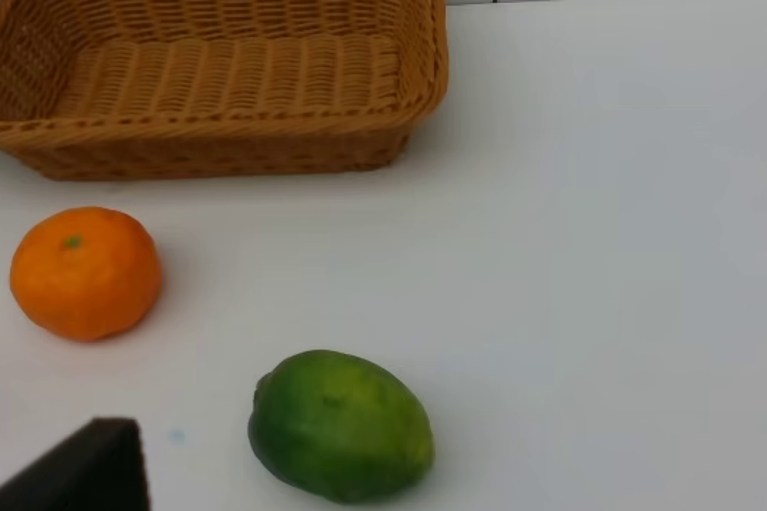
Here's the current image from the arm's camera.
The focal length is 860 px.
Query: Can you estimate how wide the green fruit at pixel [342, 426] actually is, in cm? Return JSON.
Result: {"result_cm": 8.4}
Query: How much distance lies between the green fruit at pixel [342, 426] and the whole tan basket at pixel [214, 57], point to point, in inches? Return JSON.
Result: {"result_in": 14.4}
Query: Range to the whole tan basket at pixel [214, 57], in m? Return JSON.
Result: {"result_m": 0.635}
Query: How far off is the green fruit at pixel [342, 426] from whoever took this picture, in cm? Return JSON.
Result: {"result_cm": 36.1}
